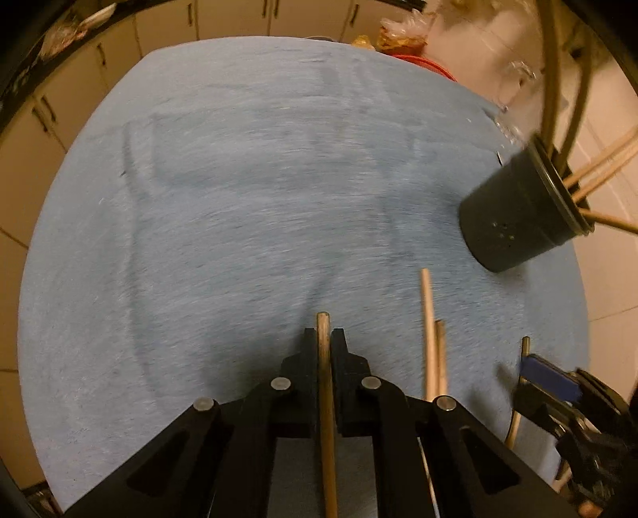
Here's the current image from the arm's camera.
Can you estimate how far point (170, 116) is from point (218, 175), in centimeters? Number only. 8.8
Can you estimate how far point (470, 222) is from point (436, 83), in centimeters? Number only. 25.6
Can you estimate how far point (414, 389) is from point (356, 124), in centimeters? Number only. 18.6
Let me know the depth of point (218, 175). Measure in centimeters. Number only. 12.9
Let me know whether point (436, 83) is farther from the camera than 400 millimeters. No.
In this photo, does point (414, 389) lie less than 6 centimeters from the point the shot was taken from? No.
